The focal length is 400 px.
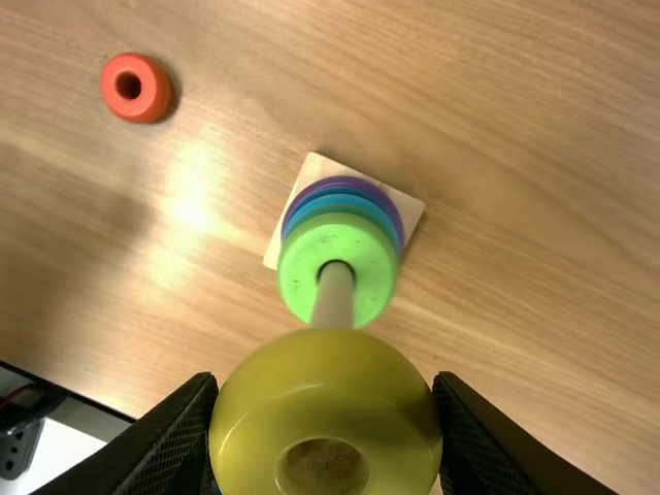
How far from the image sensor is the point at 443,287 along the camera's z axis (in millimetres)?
293

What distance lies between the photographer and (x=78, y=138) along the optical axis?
0.282 metres

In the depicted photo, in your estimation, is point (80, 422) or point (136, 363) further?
point (80, 422)

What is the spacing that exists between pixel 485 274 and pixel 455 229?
4.1cm

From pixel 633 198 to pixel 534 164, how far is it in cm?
7.3

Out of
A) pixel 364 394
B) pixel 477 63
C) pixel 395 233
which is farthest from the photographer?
pixel 477 63

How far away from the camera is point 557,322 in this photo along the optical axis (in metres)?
0.295

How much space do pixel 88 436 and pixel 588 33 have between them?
0.489 meters

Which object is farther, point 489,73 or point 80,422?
point 80,422

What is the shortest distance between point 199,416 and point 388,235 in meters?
0.131

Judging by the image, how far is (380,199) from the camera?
23.7cm

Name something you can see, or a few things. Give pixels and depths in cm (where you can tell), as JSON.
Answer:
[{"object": "light green ring", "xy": [300, 270]}, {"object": "peg", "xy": [332, 301], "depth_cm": 13.6}, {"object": "yellow ring", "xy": [325, 361]}, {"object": "table", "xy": [536, 155], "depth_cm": 26.9}]

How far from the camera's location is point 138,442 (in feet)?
0.203

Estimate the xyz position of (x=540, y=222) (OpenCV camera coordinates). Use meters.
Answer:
(0.152, -0.019, 0.279)

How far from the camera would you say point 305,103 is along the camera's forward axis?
10.60 inches

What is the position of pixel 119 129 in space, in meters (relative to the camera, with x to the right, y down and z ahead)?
(-0.144, -0.085, 0.280)

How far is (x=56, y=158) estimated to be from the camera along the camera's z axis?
0.286m

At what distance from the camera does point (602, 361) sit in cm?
30.0
